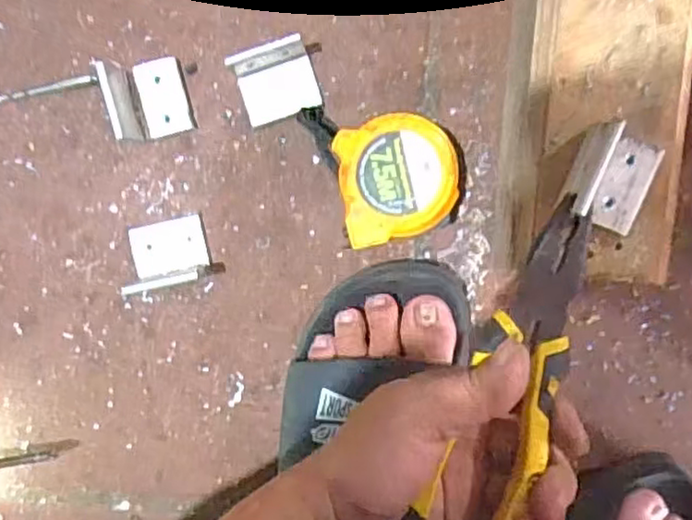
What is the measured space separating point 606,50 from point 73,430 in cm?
39.3

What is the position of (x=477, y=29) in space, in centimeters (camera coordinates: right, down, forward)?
(8.0, -14.1, 41.4)

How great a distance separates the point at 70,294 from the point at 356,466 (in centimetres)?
24.1

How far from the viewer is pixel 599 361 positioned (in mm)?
430

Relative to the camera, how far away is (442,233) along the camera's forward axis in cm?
42.6

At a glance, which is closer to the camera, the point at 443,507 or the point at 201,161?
the point at 443,507

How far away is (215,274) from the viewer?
43.1 cm

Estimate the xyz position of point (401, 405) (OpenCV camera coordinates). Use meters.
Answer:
(0.025, 0.065, 0.300)

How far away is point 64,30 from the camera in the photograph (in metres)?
0.42

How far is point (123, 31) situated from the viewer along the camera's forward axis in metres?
0.42

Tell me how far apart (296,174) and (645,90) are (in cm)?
20.3

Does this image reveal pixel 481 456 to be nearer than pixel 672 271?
Yes

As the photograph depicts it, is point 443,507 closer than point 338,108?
Yes

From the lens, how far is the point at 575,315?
0.43 m

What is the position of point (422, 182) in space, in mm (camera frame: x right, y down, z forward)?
(44, -44, 384)

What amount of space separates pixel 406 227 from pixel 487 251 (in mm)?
68

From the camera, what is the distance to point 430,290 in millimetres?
408

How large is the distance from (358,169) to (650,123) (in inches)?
5.98

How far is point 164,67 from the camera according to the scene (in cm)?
41.6

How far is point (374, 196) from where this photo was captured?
1.258 feet

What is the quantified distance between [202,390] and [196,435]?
3.0 cm
